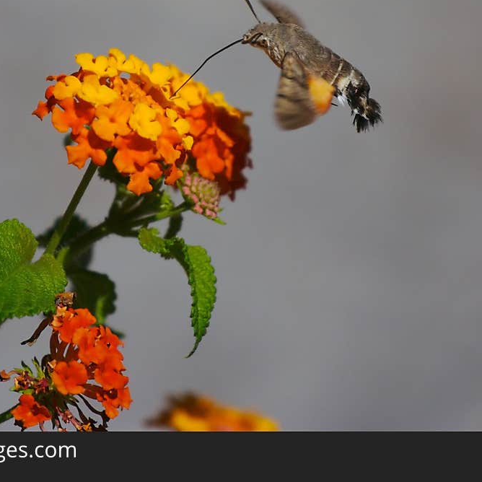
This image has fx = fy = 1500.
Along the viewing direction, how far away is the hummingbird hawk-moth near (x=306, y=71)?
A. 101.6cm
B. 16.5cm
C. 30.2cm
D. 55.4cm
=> C
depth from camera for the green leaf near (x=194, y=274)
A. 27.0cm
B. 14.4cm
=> A
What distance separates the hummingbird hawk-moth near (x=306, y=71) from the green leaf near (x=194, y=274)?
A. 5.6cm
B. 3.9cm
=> A
